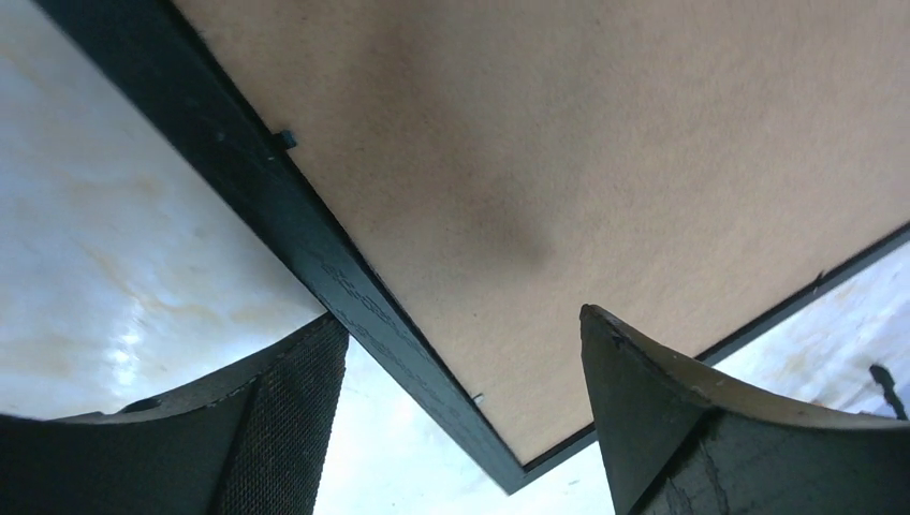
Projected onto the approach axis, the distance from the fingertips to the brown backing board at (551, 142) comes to 3.5cm.
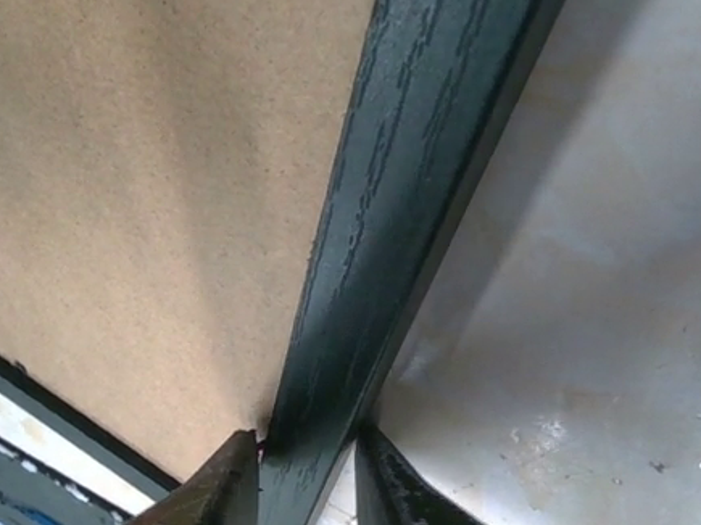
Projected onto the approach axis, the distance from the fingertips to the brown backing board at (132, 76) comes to 1.8cm.
